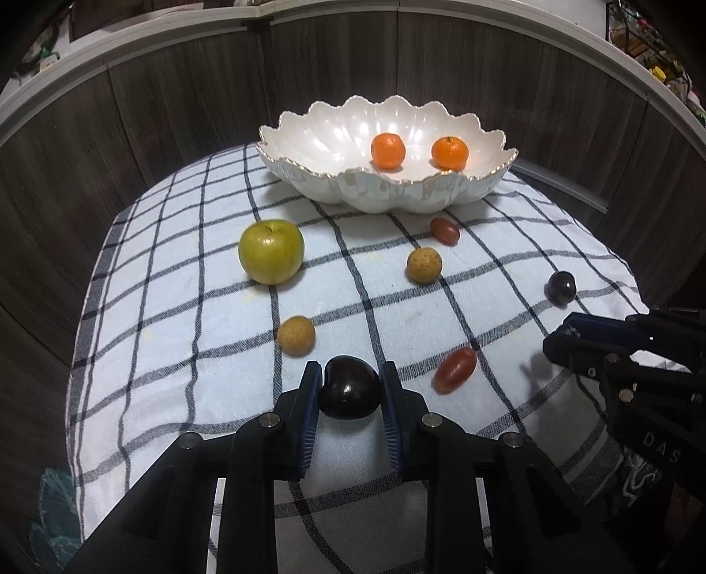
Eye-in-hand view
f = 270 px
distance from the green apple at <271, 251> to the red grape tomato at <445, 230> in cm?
approx. 14.2 centimeters
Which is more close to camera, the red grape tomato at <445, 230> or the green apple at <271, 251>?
the green apple
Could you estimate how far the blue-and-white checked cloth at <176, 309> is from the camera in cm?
approx. 18.4 centimeters
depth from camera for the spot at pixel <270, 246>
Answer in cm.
approx. 16.9 centimeters
